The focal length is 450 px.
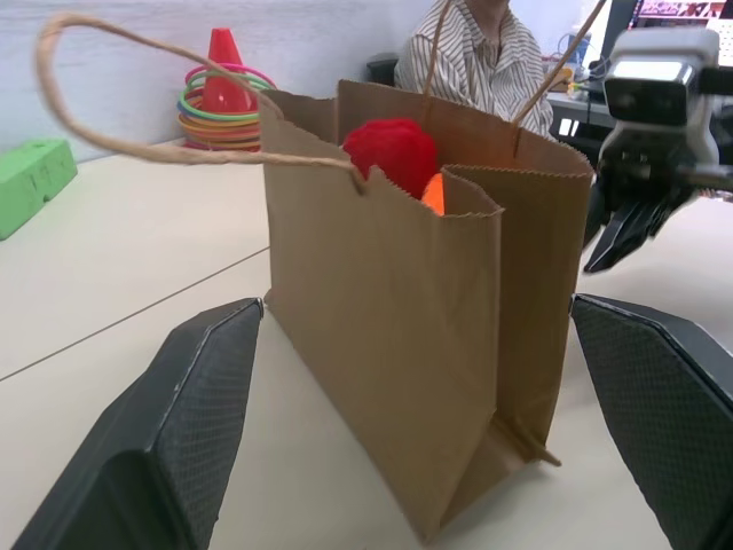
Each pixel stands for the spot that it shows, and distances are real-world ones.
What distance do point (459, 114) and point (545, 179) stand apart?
0.09 meters

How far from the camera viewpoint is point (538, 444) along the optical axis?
0.23 meters

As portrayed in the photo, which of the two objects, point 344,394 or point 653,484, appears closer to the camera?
point 653,484

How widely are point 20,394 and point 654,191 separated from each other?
15.85 inches

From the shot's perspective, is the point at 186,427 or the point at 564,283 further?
the point at 564,283

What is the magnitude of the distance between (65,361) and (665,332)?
339 mm

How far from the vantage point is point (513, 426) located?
0.24m

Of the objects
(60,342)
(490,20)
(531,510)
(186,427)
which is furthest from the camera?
(490,20)

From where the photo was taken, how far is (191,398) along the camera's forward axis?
0.07 meters

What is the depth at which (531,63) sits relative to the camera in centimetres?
100.9

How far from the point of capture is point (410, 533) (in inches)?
8.24

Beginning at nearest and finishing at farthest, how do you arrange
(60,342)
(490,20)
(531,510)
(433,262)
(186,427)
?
1. (186,427)
2. (433,262)
3. (531,510)
4. (60,342)
5. (490,20)

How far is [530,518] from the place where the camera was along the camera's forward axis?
0.715 feet

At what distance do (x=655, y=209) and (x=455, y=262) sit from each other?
0.616 ft

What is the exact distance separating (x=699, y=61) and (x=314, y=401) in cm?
27.7

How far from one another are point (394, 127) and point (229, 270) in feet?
0.72

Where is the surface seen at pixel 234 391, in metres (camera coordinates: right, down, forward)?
(-0.023, 0.020, 0.081)

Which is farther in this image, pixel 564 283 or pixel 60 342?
pixel 60 342

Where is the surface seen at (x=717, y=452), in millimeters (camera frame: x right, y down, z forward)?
(48, 24, 61)

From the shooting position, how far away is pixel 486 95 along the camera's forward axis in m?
0.99

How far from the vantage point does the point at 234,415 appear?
0.262 ft

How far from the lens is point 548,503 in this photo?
0.22 meters

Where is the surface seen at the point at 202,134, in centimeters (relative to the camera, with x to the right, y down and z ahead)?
(-24.7, -21.7, 68.5)
